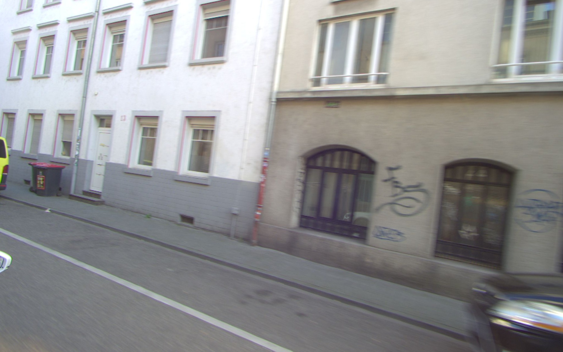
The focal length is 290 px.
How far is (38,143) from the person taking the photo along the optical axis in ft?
38.6

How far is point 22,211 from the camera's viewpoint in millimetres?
7770

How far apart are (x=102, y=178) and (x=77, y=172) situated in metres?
1.11

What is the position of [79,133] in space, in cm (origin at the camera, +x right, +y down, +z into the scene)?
(-721, -173, 1028)

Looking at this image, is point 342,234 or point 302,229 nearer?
point 342,234

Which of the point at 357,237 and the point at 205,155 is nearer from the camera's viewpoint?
the point at 357,237

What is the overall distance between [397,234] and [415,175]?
1.12 m

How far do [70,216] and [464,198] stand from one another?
9384 mm

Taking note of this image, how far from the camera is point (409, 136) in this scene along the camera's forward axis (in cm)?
550

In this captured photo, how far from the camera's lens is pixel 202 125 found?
321 inches

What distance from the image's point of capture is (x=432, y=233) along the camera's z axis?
5213 millimetres

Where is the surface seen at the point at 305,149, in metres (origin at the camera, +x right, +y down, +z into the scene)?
(0.50, -0.74, 6.50)

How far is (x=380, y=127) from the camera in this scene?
576cm

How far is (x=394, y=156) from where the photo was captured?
5584mm

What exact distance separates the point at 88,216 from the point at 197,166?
15.3 m

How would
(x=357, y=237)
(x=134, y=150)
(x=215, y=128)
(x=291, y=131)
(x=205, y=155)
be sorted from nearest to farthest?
(x=357, y=237) < (x=291, y=131) < (x=215, y=128) < (x=134, y=150) < (x=205, y=155)

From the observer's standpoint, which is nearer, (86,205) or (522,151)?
(522,151)

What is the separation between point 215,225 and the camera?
7.46 m

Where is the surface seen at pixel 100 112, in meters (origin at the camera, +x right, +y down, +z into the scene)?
(-6.26, -2.35, 9.93)

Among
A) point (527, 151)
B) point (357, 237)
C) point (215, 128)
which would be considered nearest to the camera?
point (527, 151)

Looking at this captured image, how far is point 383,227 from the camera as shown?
5.61 metres

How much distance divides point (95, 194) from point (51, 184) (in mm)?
1678

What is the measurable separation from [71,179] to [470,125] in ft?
39.2
